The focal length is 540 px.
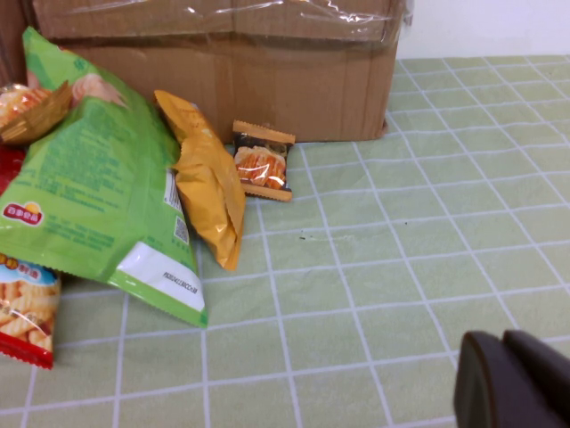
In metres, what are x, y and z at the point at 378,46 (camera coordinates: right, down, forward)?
(0.081, -0.150, 0.457)

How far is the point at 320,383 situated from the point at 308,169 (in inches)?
8.79

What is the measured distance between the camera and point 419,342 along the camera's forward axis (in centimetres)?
34.8

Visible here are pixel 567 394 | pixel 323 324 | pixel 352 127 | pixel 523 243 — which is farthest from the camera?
pixel 352 127

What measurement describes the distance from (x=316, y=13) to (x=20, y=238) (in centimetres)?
28.1

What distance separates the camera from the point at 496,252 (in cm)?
41.7

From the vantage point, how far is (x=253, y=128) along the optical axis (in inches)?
19.67

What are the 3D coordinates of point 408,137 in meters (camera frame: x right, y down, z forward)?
(0.125, -0.087, 0.539)

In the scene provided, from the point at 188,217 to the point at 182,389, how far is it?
126 millimetres

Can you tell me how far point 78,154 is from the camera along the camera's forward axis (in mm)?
310

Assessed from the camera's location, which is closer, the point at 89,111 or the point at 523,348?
the point at 523,348

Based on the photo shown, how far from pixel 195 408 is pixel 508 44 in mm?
611

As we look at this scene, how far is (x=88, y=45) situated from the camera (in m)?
0.440

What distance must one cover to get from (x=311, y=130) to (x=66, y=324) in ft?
0.925

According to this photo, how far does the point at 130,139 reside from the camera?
13.75 inches

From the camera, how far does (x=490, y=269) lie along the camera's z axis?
15.84 inches

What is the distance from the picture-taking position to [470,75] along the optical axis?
2.143 feet

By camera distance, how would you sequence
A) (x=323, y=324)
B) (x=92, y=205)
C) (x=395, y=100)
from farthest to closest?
(x=395, y=100)
(x=323, y=324)
(x=92, y=205)

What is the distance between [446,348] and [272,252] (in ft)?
0.456

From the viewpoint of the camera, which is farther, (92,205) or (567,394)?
(92,205)

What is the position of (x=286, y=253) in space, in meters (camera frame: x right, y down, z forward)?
(0.002, 0.021, 0.405)

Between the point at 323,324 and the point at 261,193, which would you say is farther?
the point at 261,193

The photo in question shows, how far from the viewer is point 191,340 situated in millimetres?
343
